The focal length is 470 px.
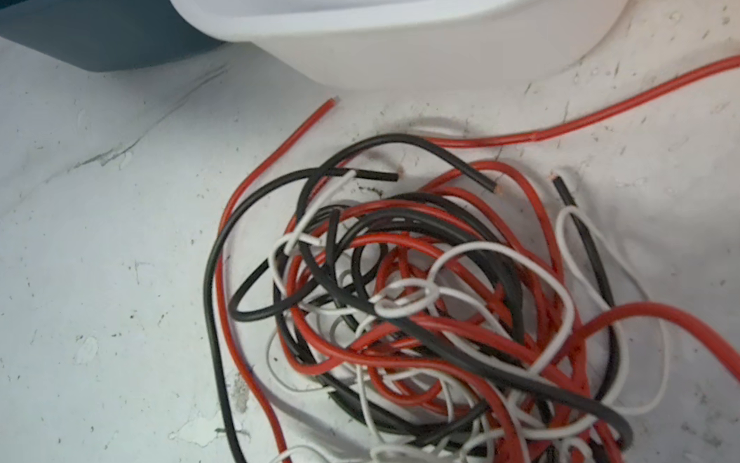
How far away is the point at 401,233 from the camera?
158mm

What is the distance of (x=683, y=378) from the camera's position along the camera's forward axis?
0.412 feet

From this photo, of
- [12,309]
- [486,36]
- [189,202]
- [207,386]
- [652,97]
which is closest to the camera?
[486,36]

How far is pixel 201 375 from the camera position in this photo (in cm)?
21.6

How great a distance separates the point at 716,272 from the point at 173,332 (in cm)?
21.7

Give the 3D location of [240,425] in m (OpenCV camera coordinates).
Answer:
(-0.051, 0.073, 0.201)

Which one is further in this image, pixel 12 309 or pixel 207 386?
pixel 12 309

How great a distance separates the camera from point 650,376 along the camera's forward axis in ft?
0.426

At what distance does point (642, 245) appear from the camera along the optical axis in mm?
136

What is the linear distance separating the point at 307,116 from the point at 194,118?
0.070m

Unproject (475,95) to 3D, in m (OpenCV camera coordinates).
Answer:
(0.041, -0.048, 0.174)

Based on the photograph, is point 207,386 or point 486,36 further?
point 207,386

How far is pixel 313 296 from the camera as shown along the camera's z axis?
18.0 cm

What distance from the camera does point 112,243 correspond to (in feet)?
0.861

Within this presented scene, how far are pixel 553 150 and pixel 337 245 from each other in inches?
3.13

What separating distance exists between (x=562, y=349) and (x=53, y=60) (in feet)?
1.139

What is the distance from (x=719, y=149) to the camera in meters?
0.130

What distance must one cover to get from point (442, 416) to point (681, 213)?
95mm

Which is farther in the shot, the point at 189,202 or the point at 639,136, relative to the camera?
the point at 189,202

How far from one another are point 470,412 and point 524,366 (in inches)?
0.87

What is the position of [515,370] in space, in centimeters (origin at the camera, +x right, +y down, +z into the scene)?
(3.9, 3.5, 12.3)

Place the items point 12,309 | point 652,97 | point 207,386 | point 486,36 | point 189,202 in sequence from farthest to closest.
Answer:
1. point 12,309
2. point 189,202
3. point 207,386
4. point 652,97
5. point 486,36

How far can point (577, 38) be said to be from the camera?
0.431ft
